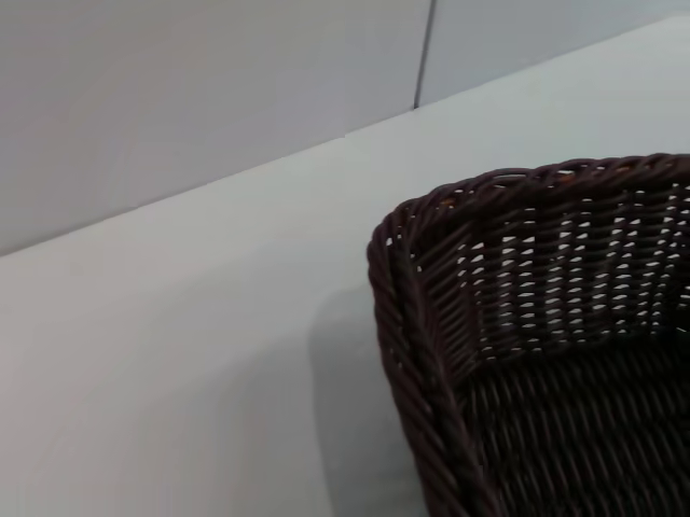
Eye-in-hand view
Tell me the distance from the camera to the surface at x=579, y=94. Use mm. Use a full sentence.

From the viewpoint of this photo, the surface at x=579, y=94 is 499mm away.

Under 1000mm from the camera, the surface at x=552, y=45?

Yes

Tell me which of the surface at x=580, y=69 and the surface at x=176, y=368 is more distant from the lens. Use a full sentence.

Of the surface at x=580, y=69 and the surface at x=176, y=368, the one sitting further away is the surface at x=580, y=69.

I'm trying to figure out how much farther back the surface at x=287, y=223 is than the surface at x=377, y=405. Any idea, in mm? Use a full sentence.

The extra depth of the surface at x=287, y=223 over the surface at x=377, y=405 is 86mm.

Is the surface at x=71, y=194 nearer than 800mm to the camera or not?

Yes

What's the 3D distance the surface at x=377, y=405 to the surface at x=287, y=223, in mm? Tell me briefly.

Straight-line distance, the surface at x=377, y=405 to the surface at x=287, y=223: 134mm.

